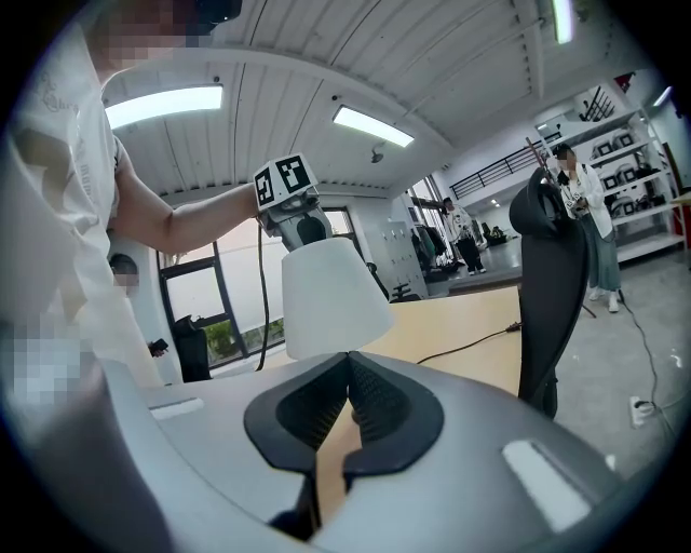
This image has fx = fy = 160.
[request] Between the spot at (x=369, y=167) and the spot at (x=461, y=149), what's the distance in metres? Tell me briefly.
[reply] The straight-line distance between the spot at (x=369, y=167) and the spot at (x=461, y=149) is 1.75 meters.
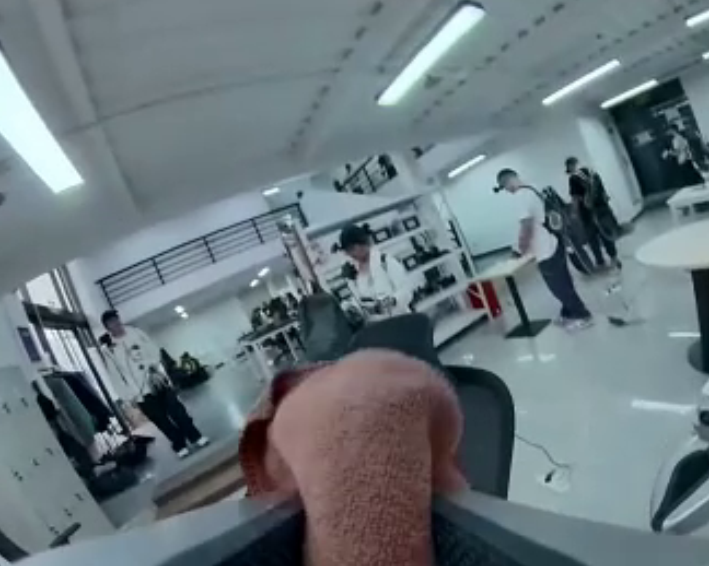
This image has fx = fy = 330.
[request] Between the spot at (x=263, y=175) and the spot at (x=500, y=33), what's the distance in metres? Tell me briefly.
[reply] The straight-line distance between the spot at (x=263, y=175) and the spot at (x=500, y=33) is 2.81 meters.
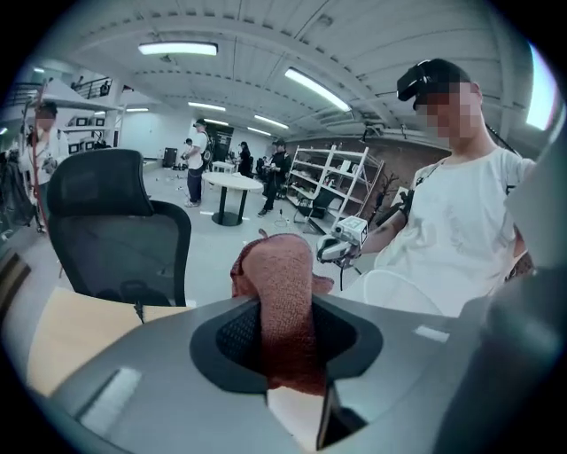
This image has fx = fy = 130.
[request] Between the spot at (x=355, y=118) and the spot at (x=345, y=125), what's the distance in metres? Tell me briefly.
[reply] The straight-line distance between the spot at (x=355, y=118) and the spot at (x=345, y=125) is 0.47 meters.
